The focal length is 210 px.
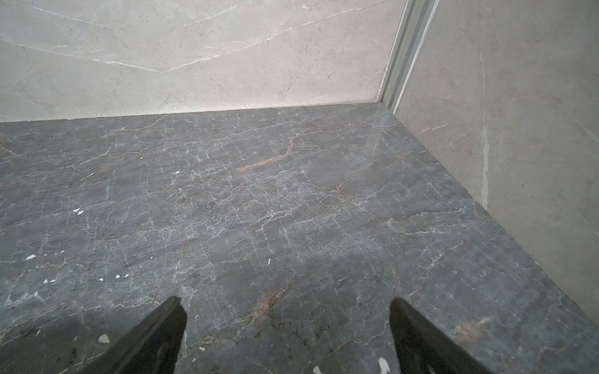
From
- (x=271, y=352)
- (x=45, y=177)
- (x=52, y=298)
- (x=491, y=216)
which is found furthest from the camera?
(x=45, y=177)

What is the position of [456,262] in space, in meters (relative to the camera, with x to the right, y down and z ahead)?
(0.163, 0.069, 0.203)

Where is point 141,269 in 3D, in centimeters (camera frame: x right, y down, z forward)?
(-13.5, 7.1, 19.2)

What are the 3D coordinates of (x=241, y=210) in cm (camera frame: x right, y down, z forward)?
(-5.5, 2.6, 24.1)

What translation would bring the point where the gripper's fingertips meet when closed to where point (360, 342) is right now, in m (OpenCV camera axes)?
(0.055, 0.060, 0.064)

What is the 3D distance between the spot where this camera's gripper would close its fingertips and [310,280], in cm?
10.1

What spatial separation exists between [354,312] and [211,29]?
1.331 ft

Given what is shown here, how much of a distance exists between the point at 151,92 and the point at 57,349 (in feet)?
1.160

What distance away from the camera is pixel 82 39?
0.318 meters

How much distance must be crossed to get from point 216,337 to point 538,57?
15.19 inches

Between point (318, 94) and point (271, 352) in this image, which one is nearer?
point (271, 352)

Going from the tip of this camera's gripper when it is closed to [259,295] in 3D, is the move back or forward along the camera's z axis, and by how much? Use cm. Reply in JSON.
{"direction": "forward", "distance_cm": 8.5}

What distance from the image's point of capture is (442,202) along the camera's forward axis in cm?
25.6

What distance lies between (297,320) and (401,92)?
398mm

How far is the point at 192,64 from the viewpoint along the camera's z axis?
35.6 cm

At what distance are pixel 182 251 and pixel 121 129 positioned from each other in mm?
272

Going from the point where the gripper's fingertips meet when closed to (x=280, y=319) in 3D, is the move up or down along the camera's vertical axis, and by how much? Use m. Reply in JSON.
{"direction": "down", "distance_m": 0.049}

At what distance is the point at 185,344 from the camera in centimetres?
15.5

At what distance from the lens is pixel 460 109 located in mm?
291

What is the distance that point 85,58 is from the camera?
1.090 feet

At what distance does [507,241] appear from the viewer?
8.71 inches

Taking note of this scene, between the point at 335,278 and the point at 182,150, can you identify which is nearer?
the point at 335,278

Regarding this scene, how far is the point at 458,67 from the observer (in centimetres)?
29.2

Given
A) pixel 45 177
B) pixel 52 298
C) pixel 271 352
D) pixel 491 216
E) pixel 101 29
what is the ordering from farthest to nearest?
pixel 101 29 → pixel 45 177 → pixel 491 216 → pixel 52 298 → pixel 271 352

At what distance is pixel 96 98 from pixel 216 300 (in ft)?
1.339

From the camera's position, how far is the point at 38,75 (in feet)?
1.109

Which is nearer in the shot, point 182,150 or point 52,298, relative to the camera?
point 52,298
